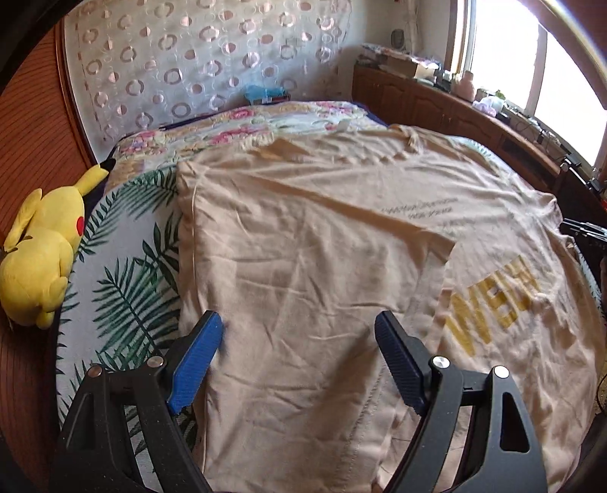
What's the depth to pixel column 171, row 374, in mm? ~65 millimeters
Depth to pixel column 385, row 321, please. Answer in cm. ~10.1 centimeters
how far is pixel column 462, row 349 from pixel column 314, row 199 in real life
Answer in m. ~0.155 meters
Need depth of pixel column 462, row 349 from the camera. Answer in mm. ~110 millimeters
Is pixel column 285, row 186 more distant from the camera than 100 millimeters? Yes
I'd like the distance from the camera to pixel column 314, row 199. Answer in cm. ~18.5 centimeters
